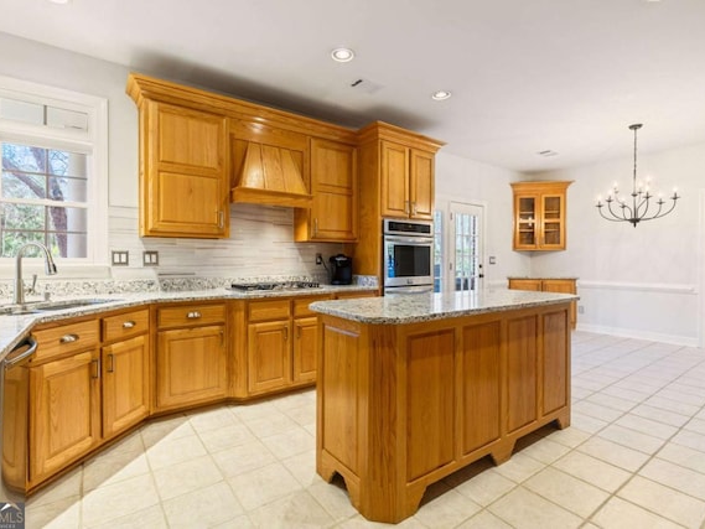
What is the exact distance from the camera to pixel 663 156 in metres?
5.28

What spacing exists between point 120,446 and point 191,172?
6.47 feet

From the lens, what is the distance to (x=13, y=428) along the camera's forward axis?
1.34 m

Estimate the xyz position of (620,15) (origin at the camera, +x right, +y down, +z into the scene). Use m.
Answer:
(1.66, -1.55, 2.36)

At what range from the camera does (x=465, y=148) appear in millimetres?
5130

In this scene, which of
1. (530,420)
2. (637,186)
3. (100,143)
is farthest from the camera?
(637,186)

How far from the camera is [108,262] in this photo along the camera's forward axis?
2821mm

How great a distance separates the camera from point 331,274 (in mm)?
3981

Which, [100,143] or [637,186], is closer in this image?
[100,143]

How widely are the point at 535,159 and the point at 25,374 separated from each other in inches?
246

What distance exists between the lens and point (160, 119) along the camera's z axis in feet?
9.10

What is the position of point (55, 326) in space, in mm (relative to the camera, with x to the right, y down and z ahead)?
(-1520, 316, 1846)

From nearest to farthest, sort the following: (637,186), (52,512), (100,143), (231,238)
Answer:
(52,512) < (100,143) < (231,238) < (637,186)

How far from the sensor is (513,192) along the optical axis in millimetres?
6342

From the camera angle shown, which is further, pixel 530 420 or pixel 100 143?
pixel 100 143

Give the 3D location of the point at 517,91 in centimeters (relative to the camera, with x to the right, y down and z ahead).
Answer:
(149, -158, 341)

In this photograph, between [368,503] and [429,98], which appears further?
[429,98]

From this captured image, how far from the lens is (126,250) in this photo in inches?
114

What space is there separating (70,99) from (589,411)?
456 cm

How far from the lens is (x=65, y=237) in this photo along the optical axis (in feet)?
9.08

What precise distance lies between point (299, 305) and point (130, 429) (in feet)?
4.78

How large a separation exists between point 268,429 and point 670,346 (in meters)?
5.44

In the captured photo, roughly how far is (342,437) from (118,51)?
3072 millimetres
